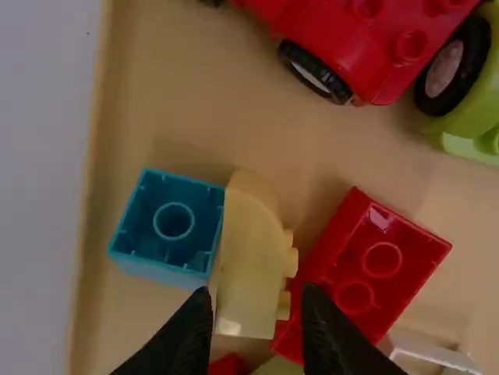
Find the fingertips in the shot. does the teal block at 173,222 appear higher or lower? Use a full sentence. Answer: In the shot, the teal block at 173,222 appears higher than the fingertips.
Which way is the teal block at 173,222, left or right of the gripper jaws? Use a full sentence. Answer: The teal block at 173,222 is positioned to the gripper's left.
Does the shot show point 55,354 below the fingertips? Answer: Yes.
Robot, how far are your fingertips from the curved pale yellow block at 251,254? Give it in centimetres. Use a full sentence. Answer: From the end effector fingertips to the curved pale yellow block at 251,254 it is 1.6cm.
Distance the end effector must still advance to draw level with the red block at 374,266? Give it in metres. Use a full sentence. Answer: The axial distance from the jaws to the red block at 374,266 is 0.013m.
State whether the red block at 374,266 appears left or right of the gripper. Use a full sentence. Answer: With respect to the fingers, the red block at 374,266 is located on the right.
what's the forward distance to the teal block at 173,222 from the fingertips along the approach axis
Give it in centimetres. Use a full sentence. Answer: Projected onto the approach axis, the distance from the fingertips to the teal block at 173,222 comes to 2.1cm.
